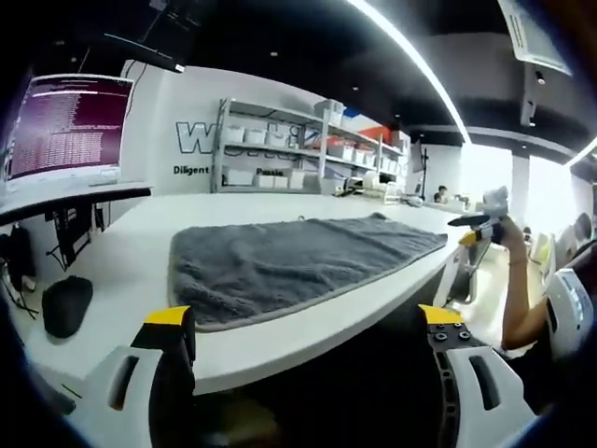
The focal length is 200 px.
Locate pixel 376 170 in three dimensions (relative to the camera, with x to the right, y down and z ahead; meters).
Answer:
(1.494, -1.079, 3.734)

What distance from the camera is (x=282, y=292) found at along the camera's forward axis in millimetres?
214

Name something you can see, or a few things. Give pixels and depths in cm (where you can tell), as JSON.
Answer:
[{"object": "monitor", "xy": [70, 126]}, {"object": "bench", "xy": [308, 341], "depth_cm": 15.2}]

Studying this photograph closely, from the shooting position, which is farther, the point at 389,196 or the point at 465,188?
the point at 465,188

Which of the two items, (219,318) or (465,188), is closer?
(219,318)

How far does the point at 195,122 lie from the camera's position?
88.42 inches

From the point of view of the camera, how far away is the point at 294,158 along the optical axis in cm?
334.5

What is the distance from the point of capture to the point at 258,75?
2.522m

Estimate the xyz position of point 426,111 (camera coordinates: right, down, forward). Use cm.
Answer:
(287.2, -259.3, 337.4)

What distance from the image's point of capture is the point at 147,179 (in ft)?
6.419

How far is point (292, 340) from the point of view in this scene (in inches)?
5.95

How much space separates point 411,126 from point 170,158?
560.5 centimetres

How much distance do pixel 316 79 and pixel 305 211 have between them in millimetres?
3123

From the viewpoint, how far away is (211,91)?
7.267 feet

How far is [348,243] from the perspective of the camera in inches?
16.49

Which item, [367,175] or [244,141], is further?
[244,141]

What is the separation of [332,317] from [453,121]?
5.711 meters

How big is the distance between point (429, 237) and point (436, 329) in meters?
0.554
